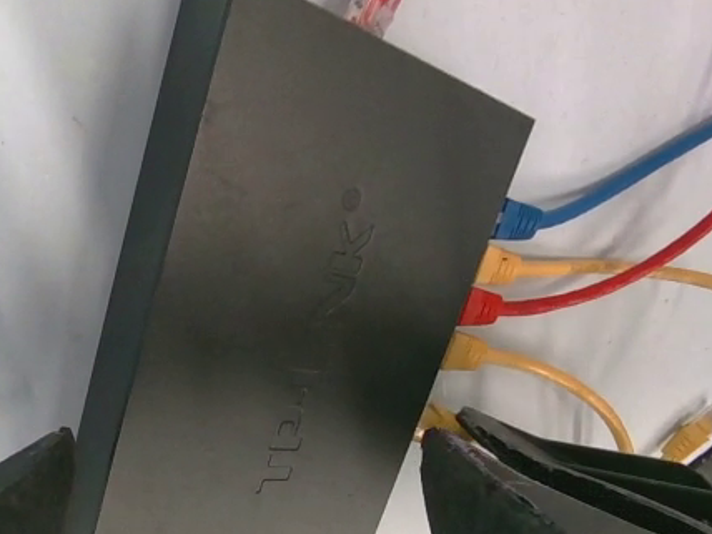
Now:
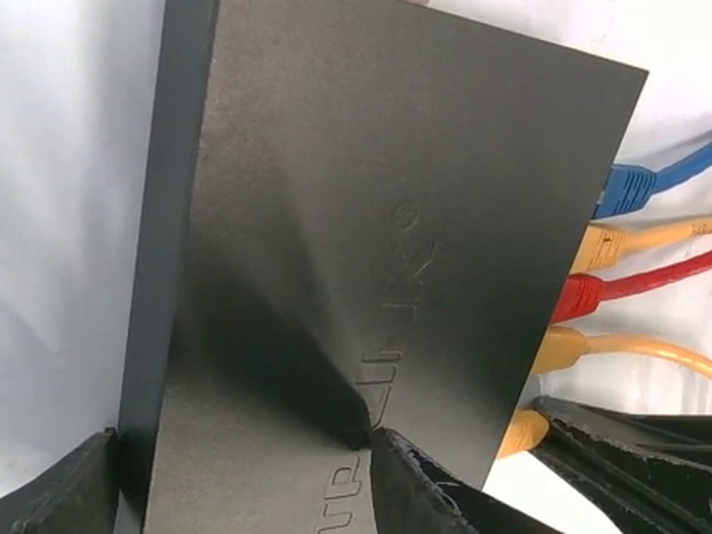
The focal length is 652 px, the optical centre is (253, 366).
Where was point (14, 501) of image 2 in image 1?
on the gripper
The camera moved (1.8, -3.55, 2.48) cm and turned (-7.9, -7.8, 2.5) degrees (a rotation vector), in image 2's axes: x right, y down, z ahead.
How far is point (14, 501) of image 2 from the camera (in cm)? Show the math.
Same point in image 1: it moves with the camera, so can't triangulate
Depth by eye ~ 10.0 cm
